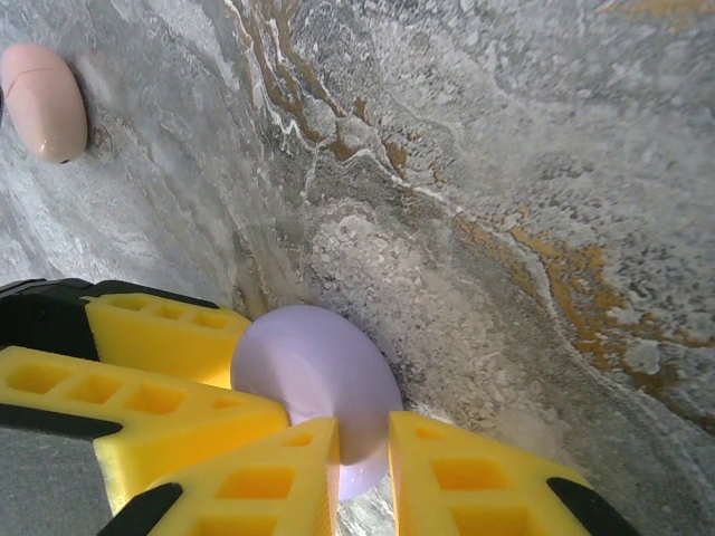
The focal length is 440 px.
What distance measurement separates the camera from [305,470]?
0.221ft

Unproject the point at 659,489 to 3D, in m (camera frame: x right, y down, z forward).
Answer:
(0.049, 0.036, 0.070)

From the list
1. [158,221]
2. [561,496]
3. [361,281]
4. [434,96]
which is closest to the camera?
[561,496]

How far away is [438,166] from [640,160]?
0.033 meters

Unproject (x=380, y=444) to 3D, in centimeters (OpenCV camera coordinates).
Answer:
(0.5, 3.9, 9.6)

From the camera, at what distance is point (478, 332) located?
86 millimetres

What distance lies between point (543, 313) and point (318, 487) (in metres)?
0.047

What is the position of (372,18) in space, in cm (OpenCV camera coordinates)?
(0.3, -4.8, 8.3)

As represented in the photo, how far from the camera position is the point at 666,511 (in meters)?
0.071

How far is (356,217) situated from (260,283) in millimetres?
48

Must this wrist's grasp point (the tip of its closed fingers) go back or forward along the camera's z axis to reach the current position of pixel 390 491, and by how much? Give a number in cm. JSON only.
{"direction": "forward", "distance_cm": 2.5}

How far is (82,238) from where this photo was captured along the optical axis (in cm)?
24.6

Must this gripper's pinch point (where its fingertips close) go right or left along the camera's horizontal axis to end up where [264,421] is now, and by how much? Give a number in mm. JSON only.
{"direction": "left", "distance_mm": 22}

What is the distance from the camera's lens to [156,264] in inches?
7.21

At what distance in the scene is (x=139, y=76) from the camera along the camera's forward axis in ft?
0.494

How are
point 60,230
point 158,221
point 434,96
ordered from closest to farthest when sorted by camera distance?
1. point 434,96
2. point 158,221
3. point 60,230

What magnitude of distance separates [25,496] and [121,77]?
141 millimetres

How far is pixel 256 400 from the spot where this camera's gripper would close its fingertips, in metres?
0.026

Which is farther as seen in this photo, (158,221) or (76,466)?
(158,221)

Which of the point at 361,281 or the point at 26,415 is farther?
the point at 361,281

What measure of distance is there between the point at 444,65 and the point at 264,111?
0.173ft

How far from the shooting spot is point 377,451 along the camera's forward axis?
96 millimetres

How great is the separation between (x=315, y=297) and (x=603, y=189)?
0.074m

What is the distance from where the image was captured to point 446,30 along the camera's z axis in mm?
74

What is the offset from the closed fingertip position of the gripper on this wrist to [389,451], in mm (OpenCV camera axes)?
(6, 5, 2)

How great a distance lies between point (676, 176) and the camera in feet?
0.190

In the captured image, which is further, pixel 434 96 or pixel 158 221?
pixel 158 221
